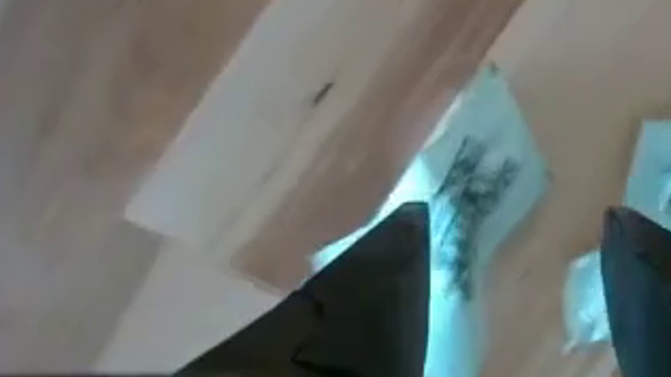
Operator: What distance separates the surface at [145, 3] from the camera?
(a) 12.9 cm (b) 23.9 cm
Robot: (a) 12.9 cm
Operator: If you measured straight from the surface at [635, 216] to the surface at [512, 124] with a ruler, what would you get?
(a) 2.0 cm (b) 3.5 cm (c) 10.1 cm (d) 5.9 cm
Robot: (d) 5.9 cm
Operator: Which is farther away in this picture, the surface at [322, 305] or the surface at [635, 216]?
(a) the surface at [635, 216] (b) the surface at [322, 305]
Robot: (a) the surface at [635, 216]
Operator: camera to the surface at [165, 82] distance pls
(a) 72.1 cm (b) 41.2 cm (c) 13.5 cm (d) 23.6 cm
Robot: (c) 13.5 cm
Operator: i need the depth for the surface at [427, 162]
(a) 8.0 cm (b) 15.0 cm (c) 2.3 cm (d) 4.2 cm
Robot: (b) 15.0 cm
